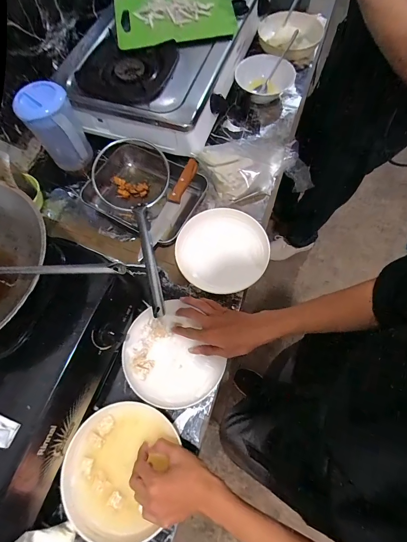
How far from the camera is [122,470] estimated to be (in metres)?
0.460

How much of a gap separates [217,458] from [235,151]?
1.141 m

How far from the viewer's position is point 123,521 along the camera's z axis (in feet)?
1.396

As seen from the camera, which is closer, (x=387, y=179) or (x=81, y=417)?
(x=81, y=417)

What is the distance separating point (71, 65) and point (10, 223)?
0.490 metres

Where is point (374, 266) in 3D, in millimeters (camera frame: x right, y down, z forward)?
(843, -22, 1384)

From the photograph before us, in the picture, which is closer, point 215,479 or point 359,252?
point 215,479

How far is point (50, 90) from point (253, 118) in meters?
0.467

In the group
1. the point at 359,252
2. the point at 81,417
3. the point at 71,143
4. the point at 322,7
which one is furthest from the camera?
the point at 359,252

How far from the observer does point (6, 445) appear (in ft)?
1.286

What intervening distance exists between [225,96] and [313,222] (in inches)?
31.58

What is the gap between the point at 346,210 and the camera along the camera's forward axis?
55.16 inches

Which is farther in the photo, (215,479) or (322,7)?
(322,7)

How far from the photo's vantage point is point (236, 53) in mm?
700

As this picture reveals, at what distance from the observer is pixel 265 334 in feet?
1.471

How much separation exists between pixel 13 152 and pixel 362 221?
1449 millimetres

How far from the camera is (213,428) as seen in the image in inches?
46.02

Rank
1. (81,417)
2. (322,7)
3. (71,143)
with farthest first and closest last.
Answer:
(322,7), (71,143), (81,417)

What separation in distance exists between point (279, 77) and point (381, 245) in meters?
1.019

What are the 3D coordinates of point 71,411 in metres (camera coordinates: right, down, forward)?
(-0.218, 0.232, 0.462)

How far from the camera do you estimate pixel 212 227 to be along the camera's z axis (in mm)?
588

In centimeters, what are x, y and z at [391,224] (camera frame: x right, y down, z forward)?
(94.7, -23.6, 140.9)

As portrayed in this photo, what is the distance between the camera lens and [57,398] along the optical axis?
1.516 feet
